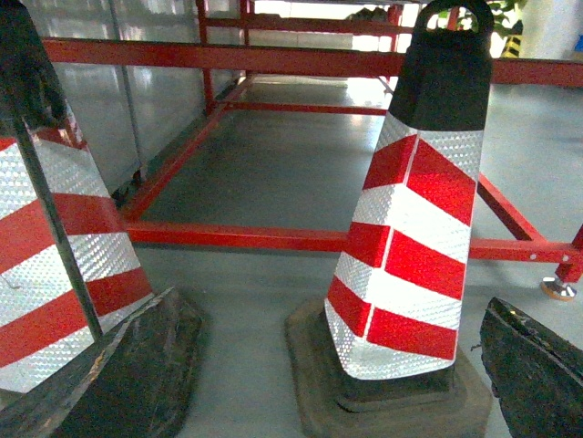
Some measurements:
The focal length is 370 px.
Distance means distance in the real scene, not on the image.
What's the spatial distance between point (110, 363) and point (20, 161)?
0.449 m
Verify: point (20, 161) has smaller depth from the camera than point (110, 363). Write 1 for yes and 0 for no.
0
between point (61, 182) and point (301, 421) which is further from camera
point (301, 421)
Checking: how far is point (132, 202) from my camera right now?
1.025 m
